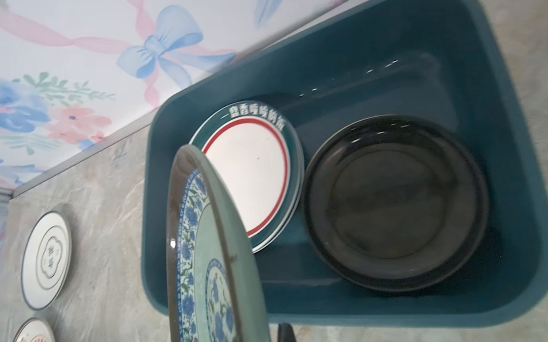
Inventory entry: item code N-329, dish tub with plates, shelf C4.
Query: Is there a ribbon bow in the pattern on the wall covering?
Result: Yes, a blue one.
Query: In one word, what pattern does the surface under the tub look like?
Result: Marble
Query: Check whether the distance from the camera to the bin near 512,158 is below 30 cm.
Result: Yes
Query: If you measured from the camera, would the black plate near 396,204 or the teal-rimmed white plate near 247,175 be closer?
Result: Should be the black plate.
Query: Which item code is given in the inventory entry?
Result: N-329
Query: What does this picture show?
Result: A plate with a blue floral pattern is held up in front of a teal tub that has white and black dishes in it, with smaller dishes off to the left.
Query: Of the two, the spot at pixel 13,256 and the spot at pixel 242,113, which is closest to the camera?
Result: The nearer one is the spot at pixel 242,113.
